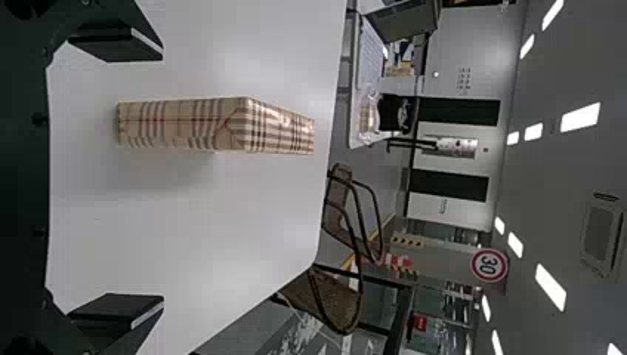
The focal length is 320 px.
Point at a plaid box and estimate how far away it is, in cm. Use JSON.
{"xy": [235, 123], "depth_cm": 18.0}
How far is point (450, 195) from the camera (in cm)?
1016.1
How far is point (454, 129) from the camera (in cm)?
999.1
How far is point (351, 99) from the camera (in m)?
1.10
